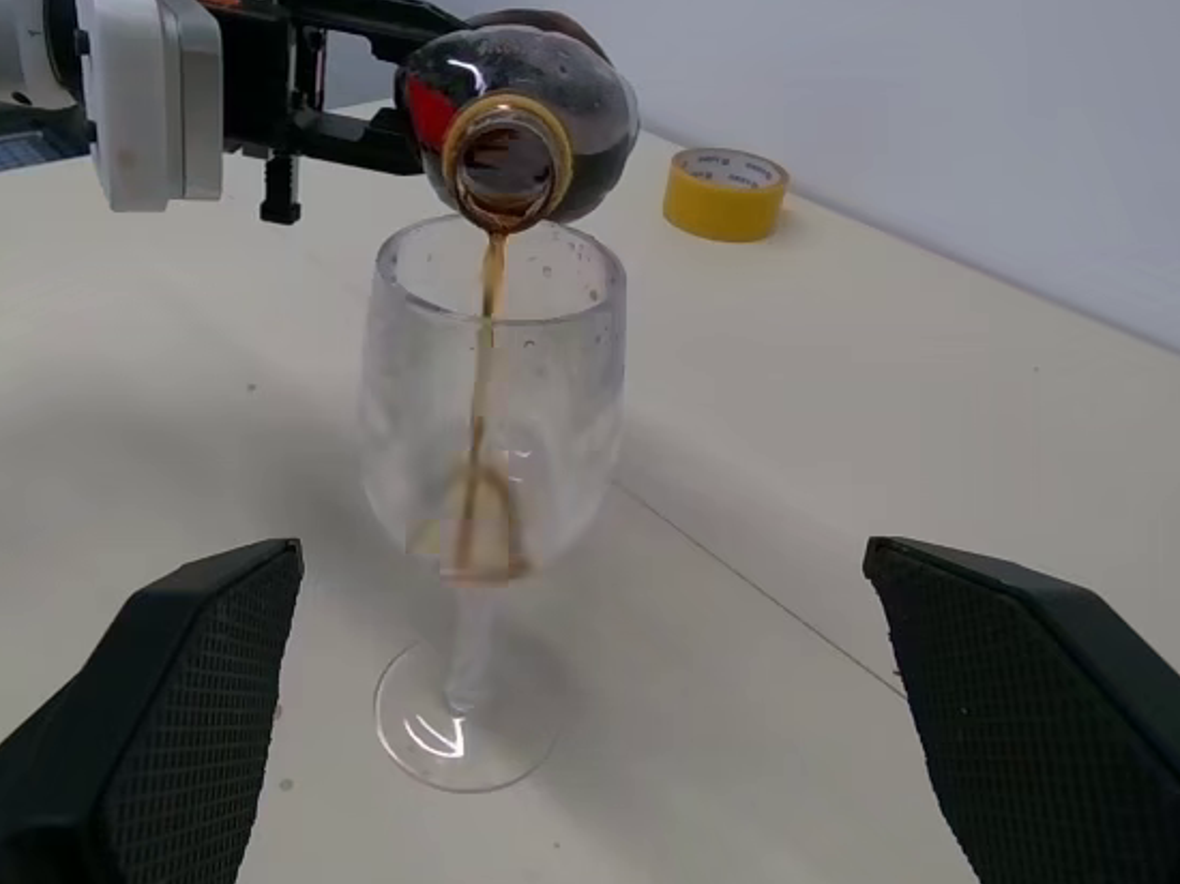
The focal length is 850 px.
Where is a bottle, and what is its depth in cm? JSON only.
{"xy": [520, 104], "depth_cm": 17.9}
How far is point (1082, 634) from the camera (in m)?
0.070
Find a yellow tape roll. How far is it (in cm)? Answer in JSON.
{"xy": [724, 194], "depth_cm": 62.6}
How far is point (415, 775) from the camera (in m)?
0.283
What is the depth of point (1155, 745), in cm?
6.0
